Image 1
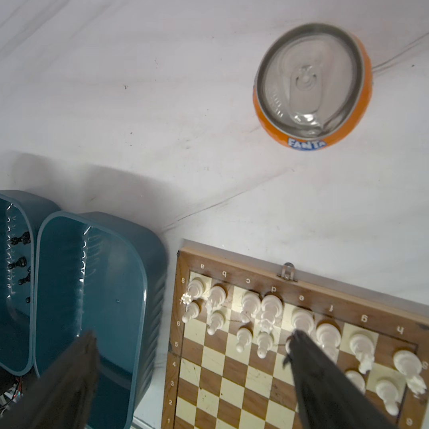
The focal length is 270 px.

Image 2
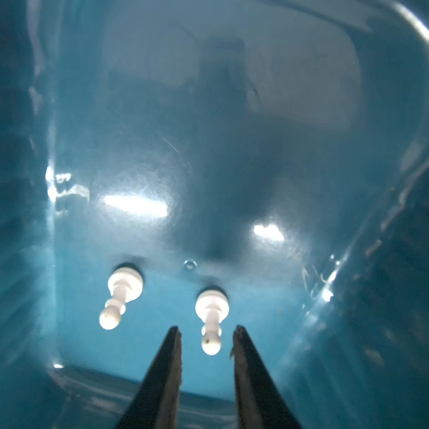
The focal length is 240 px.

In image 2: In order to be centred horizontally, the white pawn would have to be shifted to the right.
